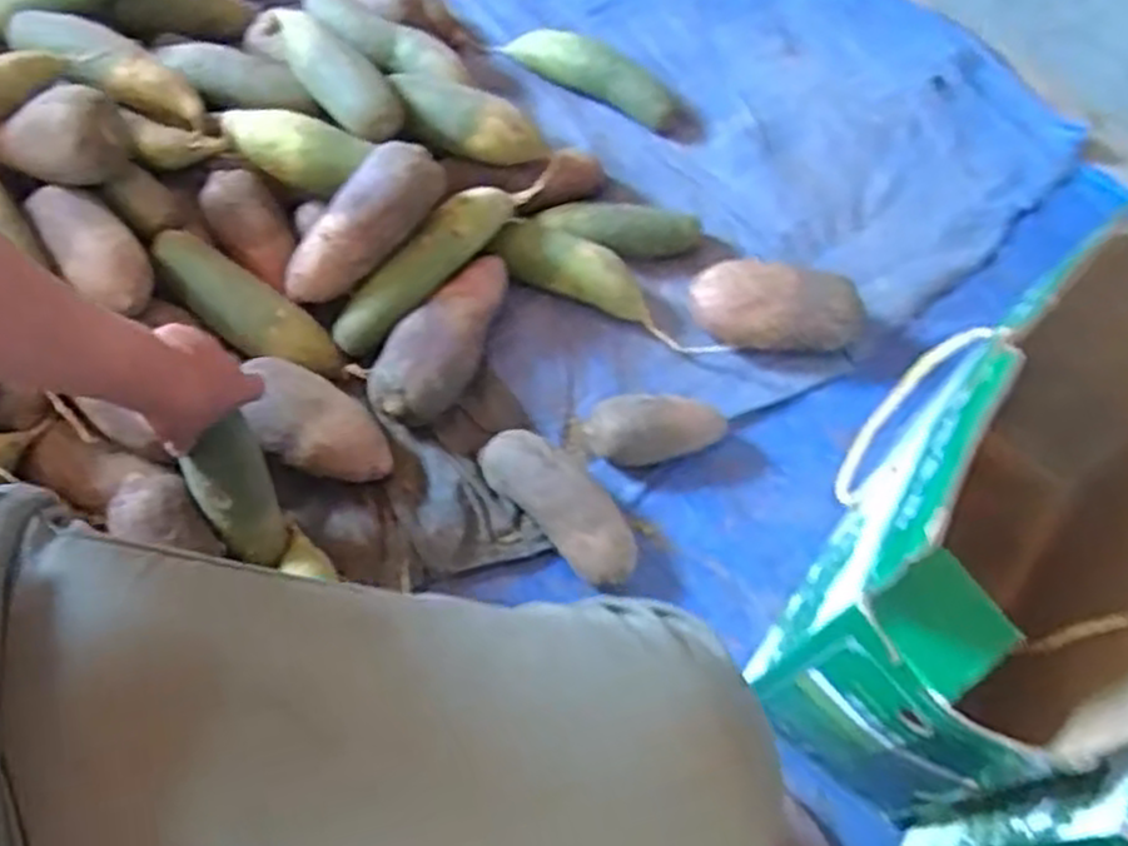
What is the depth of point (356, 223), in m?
0.80
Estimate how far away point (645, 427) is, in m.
0.80
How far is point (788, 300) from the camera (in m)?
0.82
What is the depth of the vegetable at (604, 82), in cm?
102.1
